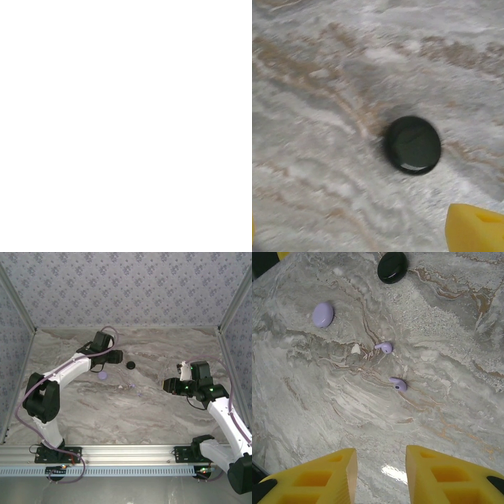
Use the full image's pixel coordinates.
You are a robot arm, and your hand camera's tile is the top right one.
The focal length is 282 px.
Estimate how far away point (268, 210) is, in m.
0.209
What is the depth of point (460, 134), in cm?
25.3
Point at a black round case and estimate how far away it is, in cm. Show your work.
Pixel: (412, 146)
Endpoints: (390, 123), (434, 167)
Size in the image = sqrt((434 - 390)^2 + (167 - 123)^2) = 62 px
Real size: about 4.8 cm
Depth = focal length * real size / size in the image = 282 * 4.8 / 62 = 21.8 cm
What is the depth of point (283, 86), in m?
0.233
